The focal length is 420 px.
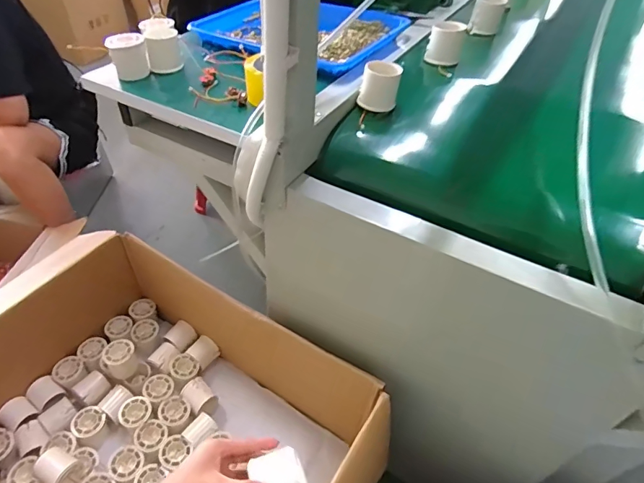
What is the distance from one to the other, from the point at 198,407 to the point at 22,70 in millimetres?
1060

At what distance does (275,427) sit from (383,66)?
2.159 ft

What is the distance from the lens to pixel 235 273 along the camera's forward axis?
1.509 meters

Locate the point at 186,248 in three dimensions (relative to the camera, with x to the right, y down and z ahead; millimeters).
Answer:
(-488, 27, 1453)

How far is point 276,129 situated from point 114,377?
1.904 feet

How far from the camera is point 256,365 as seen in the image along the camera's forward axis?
731 millimetres

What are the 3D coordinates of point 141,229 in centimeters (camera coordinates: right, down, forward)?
(-63.1, -3.9, 140.3)

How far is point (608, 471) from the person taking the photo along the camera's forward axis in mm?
597

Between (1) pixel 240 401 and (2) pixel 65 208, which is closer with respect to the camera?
(1) pixel 240 401

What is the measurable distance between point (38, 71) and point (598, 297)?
1414 millimetres

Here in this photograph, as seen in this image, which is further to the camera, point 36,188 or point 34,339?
point 36,188

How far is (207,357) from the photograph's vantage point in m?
0.820

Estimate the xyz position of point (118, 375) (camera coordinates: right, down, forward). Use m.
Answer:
(-0.393, 0.257, 0.767)

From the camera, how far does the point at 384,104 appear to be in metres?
0.623

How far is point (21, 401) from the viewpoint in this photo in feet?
2.346

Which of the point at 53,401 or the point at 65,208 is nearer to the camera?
the point at 53,401

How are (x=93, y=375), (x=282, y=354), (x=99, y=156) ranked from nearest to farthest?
(x=282, y=354), (x=93, y=375), (x=99, y=156)

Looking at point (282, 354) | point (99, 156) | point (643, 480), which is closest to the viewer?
point (282, 354)

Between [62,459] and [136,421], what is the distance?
0.122m

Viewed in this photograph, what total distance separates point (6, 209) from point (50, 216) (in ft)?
0.600

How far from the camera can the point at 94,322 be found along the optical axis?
80.8cm

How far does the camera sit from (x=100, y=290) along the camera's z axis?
785mm

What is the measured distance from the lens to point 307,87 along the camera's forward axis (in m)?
0.502
